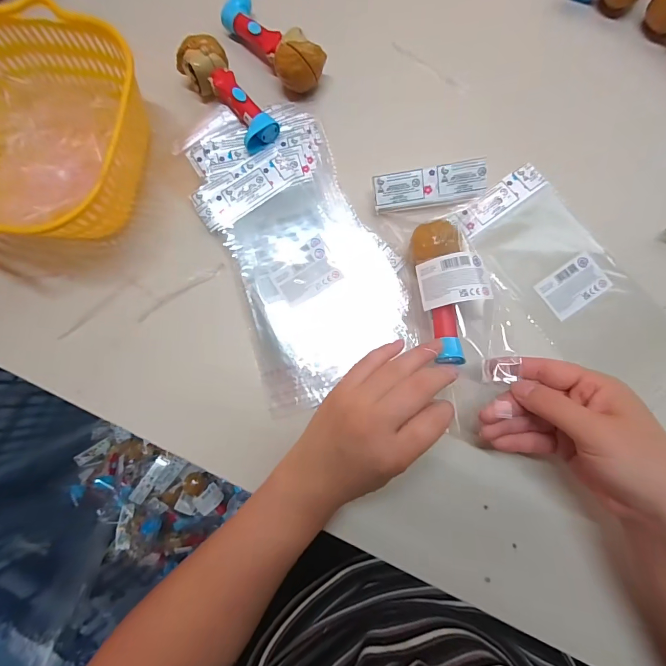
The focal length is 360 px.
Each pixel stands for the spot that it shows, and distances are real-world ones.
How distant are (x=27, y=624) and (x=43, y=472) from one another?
351mm

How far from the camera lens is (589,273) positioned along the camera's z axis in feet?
1.053

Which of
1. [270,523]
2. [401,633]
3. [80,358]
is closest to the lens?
[270,523]

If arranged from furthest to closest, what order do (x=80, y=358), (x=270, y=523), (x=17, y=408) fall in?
1. (x=17, y=408)
2. (x=80, y=358)
3. (x=270, y=523)

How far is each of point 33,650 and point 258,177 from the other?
2.742 feet

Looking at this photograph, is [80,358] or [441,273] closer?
[441,273]

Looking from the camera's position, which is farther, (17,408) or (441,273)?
(17,408)

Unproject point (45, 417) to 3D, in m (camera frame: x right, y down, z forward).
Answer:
(-0.696, 0.201, 0.902)

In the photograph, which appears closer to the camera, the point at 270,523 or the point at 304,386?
the point at 270,523

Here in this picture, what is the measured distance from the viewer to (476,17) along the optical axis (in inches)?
15.63

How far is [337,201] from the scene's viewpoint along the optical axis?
0.345 metres

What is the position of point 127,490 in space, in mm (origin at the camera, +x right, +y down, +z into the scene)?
(-442, 337, 801)

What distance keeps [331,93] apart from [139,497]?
82.5 cm

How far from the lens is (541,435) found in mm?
272

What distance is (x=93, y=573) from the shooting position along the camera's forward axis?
0.771 meters

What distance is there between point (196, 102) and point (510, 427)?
1.404 feet

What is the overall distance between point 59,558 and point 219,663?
0.774 m

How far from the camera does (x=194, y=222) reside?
0.350 m

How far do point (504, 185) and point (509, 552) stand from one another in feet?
1.067

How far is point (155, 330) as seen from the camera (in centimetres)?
35.0

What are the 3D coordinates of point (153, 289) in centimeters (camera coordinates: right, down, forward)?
(-17.1, -4.2, 35.0)

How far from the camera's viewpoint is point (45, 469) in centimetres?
90.7

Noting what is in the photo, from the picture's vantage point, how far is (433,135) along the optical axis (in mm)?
379
